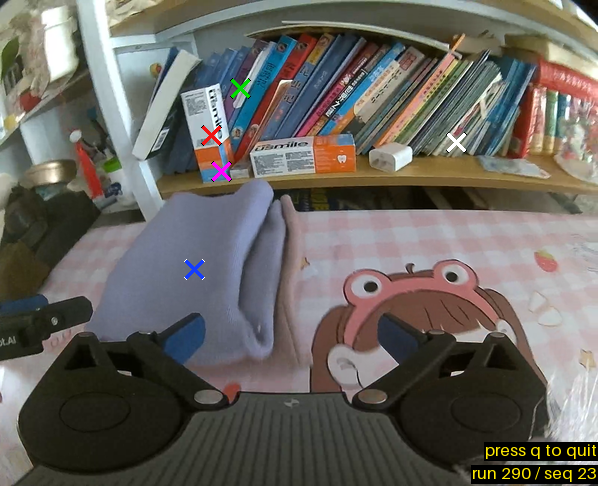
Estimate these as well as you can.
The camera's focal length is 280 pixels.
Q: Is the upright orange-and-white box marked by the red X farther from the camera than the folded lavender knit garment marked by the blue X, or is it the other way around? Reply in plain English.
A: Ranking the upright orange-and-white box marked by the red X and the folded lavender knit garment marked by the blue X by depth, the farther comes out as the upright orange-and-white box.
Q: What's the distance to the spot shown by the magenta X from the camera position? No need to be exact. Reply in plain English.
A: In camera coordinates, the spot shown by the magenta X has a depth of 0.39 m.
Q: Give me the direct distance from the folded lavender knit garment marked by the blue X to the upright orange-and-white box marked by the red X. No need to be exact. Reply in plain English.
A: The estimated distance from the upright orange-and-white box marked by the red X to the folded lavender knit garment marked by the blue X is 0.21 m.
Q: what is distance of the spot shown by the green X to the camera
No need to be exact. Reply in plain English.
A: In camera coordinates, the spot shown by the green X has a depth of 0.36 m.
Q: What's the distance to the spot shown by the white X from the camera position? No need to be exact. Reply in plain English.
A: The spot shown by the white X lies at roughly 0.35 m from the camera.
